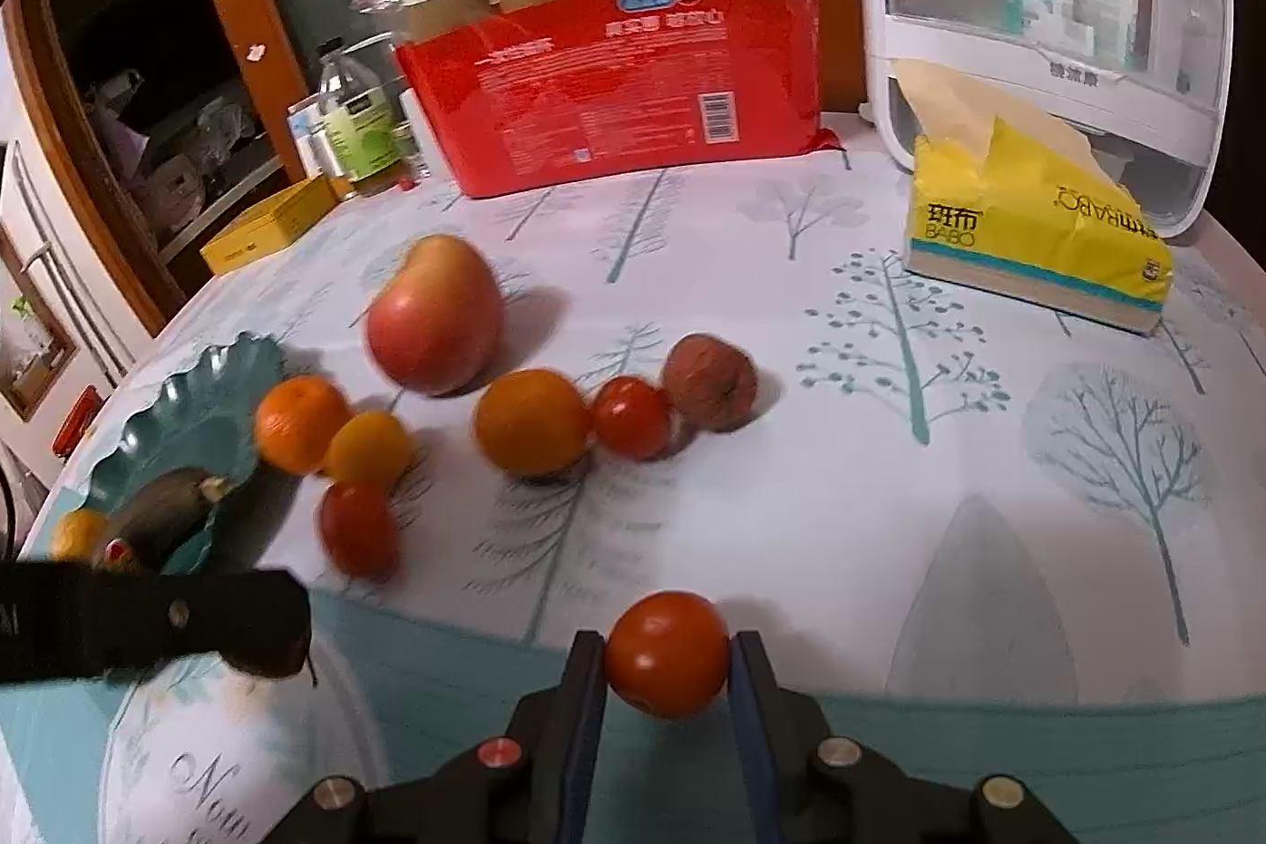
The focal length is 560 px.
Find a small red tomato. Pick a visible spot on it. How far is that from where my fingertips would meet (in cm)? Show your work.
Where the fingertips would meet: at (671, 655), depth ≈ 12.9 cm
Small red tomato: at (668, 665), depth ≈ 11.1 cm
Ahead = object depth − fingertip depth = 11.1 − 12.9 = -1.8 cm
Right of the fingertips ≈ -0.1 cm
Down from the fingertips ≈ -0.3 cm
Distance = √(ahead² + right² + down²) = √((-1.8)² + (-0.1)² + (-0.3)²) = 1.8 cm
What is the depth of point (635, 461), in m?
0.19
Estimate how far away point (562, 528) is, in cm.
17.8
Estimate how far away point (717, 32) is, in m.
0.25
